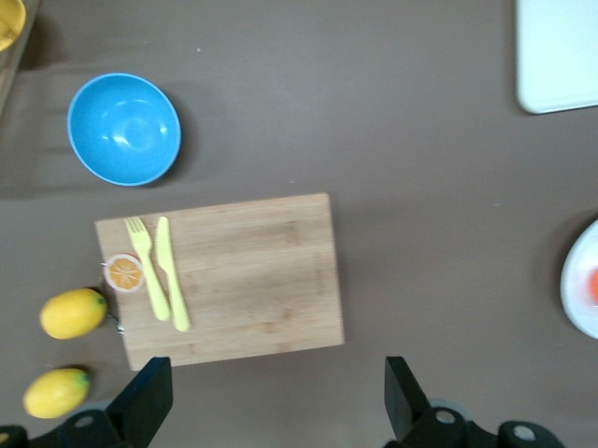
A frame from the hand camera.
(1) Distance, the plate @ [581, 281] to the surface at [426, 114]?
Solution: Approximately 0.362 metres.
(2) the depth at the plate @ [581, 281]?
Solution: I'd say 0.561 metres.
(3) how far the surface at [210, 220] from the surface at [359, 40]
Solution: About 0.319 metres, straight-line.
